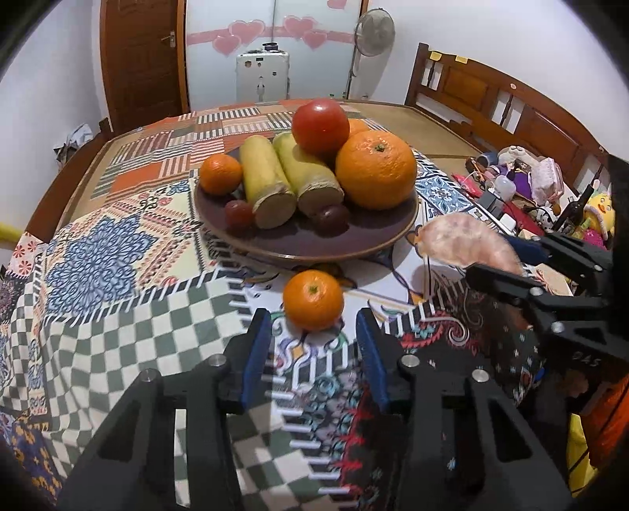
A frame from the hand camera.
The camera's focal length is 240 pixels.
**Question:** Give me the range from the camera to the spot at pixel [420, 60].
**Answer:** 1.122 meters

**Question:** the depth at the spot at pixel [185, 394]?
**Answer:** 0.061 meters

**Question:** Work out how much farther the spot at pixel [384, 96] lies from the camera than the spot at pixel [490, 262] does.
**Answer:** 1.507 meters

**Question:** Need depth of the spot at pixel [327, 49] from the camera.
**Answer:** 1.541 meters

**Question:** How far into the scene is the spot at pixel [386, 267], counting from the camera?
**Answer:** 0.173 meters

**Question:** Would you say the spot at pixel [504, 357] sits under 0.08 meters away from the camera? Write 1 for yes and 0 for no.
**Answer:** 0

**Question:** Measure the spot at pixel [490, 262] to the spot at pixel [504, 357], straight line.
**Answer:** 0.073 meters

